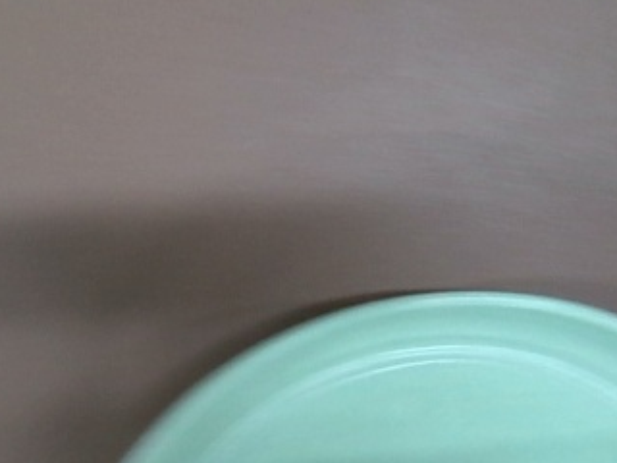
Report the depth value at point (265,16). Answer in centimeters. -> about 19.4 centimeters
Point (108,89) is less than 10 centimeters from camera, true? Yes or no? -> no
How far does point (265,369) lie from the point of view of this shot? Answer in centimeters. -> about 17.9 centimeters
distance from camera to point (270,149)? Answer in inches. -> about 7.7 inches
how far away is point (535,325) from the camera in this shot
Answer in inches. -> about 7.2 inches
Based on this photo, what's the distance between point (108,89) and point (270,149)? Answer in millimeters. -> about 44 millimeters
